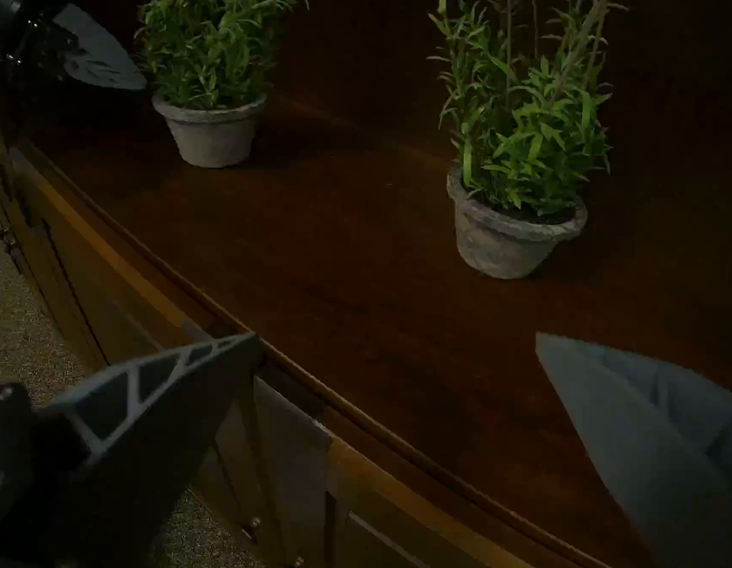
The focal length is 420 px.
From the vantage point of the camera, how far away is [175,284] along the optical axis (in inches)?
11.08

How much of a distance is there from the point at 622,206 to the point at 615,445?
334 millimetres

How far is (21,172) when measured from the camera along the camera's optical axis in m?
0.386

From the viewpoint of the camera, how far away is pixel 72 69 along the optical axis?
11.18 inches

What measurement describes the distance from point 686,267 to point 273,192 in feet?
1.209

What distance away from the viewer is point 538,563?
176 mm

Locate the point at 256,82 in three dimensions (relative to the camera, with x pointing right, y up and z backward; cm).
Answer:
(-9.6, 17.1, -33.8)

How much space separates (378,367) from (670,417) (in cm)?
18.0

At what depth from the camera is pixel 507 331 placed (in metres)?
0.262

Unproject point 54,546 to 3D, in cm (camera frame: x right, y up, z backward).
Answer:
(-4.4, -3.8, -5.2)

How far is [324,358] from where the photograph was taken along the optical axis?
24.0 centimetres

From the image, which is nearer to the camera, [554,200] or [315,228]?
[554,200]

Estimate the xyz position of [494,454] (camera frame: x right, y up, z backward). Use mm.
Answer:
(63, -86, -206)

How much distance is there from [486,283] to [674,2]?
0.821ft

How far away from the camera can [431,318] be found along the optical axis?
266 millimetres

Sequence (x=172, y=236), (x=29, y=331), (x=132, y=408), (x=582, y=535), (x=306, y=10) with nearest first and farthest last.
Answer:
(x=132, y=408) → (x=582, y=535) → (x=172, y=236) → (x=306, y=10) → (x=29, y=331)

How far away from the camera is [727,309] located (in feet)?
0.948

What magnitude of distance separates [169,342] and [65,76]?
8.82 inches

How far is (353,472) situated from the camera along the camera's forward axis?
21.3 cm

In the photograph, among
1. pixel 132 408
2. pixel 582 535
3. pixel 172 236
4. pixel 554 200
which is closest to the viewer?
pixel 132 408

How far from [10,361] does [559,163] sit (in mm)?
1398

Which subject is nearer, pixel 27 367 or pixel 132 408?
pixel 132 408

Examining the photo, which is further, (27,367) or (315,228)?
(27,367)
